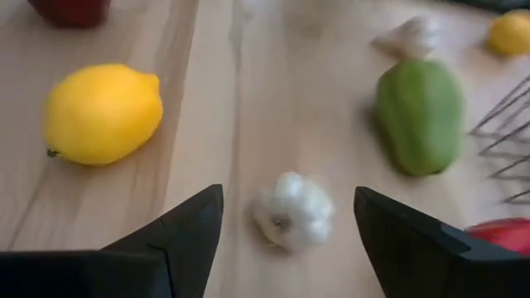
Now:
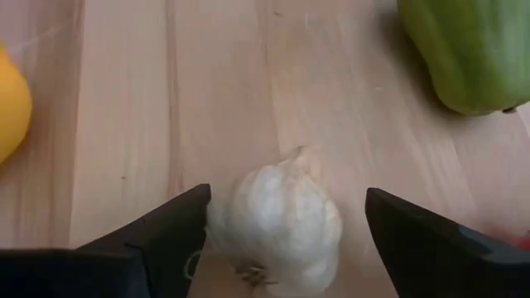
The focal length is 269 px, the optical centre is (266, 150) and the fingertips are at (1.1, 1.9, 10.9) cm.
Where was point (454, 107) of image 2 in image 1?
[407, 169]
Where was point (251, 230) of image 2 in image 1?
[285, 196]
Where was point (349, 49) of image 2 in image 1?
[345, 125]
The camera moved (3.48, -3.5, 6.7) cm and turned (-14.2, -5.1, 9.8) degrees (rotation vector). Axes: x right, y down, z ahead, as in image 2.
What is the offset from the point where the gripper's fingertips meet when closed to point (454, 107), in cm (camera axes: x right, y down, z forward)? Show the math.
In image 1: (407, 169)
Lens distortion: small
Without the rotation = (407, 169) rotated by (14.2, 5.1, -9.8) degrees = (439, 73)
Parallax in y = 73 - 107 = -34 px
Pixels from centre = 73 - 150 = -77 px
Depth = (focal length * move down - pixels from centre * move ahead) / parallax = (269 * (-3.5) - (-77) * 6.7) / (-34) = (-941.5 - (-515.9)) / (-34) = -425.6 / (-34) = 12.5 cm
Right of the camera = (x - centre x) * depth / focal length = (454 - 266) * 12.5 / 269 = 8.7 cm
Down from the camera = (y - centre y) * depth / focal length = (107 - 150) * 12.5 / 269 = -2.0 cm
From the fingertips = (right, down, depth) - fingertips = (8.7, -2.0, 12.5) - (1.1, 1.9, 10.9) = (7.6, -3.9, 1.6) cm
Between the fingers? no
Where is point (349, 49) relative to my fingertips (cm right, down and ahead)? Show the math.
In image 1: (345, 125)
Lens distortion: small
Without the rotation = (345, 125) rotated by (14.2, 5.1, -9.8) degrees = (366, 36)
Parallax in x = 366 - 349 = 17 px
Pixels from centre = 366 - 266 = 100 px
Depth = (focal length * move right - pixels from centre * move ahead) / parallax = (269 * 3.48 - 100 * 6.7) / 17 = (936.12 - 670) / 17 = 266.12 / 17 = 15.7 cm
Right of the camera = (x - centre x) * depth / focal length = (349 - 266) * 15.7 / 269 = 4.8 cm
Down from the camera = (y - centre y) * depth / focal length = (49 - 150) * 15.7 / 269 = -5.9 cm
From the fingertips = (right, down, depth) - fingertips = (4.8, -5.9, 15.7) - (1.1, 1.9, 10.9) = (3.7, -7.8, 4.8) cm
Between the fingers? no
